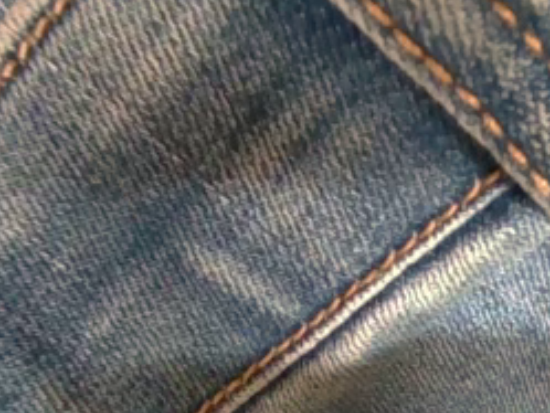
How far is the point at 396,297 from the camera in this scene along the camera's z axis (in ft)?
0.295

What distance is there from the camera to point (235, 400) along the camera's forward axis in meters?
0.103

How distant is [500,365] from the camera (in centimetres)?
9.1

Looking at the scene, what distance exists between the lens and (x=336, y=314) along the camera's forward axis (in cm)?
9.4

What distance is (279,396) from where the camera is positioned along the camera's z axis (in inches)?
3.97

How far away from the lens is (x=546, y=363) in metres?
0.088

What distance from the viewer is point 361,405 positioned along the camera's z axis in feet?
0.323

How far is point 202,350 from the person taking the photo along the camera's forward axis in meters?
0.103

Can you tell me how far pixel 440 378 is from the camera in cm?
9.4
